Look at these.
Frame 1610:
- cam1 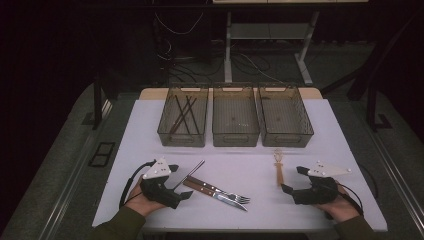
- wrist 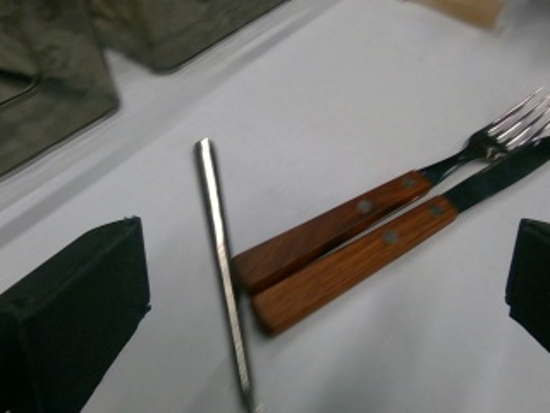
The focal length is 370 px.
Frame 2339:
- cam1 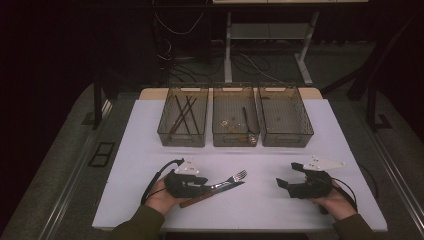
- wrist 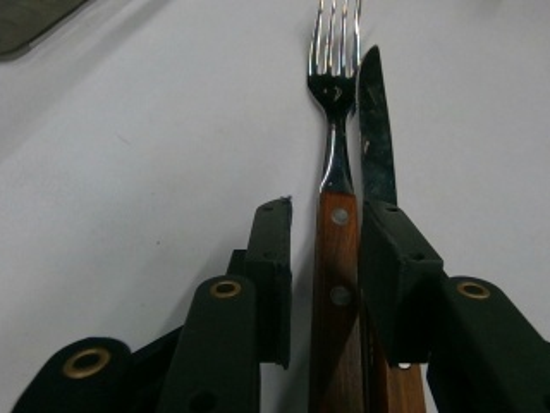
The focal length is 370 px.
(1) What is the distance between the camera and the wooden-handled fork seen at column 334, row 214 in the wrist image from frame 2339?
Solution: 4.4in from the camera.
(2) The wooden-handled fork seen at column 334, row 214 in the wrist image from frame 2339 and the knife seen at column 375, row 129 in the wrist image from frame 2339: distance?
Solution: About 2.3in.
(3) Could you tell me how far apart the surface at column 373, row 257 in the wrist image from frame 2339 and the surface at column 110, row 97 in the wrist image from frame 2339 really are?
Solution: Best guess: 5.1in.
